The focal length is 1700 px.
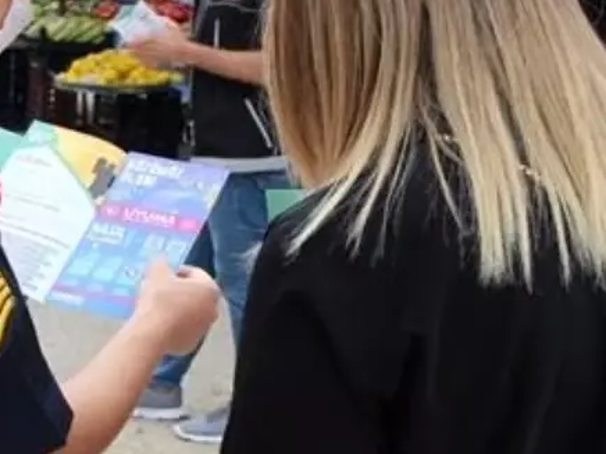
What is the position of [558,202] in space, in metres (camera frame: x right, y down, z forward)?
(0.24, -0.02, 1.60)

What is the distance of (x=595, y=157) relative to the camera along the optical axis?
5.34ft

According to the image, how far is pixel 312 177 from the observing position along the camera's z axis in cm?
176

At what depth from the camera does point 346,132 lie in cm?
169

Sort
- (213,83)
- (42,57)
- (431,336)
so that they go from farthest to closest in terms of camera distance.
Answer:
(42,57) > (213,83) > (431,336)

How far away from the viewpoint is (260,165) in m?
5.04

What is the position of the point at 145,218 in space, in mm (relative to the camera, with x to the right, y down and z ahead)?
(-228, -12, 2442)

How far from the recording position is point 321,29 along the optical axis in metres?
1.68

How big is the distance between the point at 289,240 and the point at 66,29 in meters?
7.24

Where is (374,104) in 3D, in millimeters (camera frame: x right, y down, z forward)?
(69, -118, 1646)

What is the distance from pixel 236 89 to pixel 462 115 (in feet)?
11.3

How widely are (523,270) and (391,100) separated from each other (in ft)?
0.70

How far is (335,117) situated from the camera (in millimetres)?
1701

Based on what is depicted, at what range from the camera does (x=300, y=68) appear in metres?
1.72

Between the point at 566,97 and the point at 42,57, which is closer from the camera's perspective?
the point at 566,97

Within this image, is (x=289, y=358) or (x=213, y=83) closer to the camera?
(x=289, y=358)

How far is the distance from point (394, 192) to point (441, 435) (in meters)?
0.23

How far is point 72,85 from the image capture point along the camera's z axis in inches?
303

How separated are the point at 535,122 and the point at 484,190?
0.11 metres

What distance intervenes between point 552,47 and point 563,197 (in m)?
0.16

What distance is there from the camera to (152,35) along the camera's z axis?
187 inches

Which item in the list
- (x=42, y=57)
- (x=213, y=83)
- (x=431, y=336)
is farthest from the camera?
(x=42, y=57)
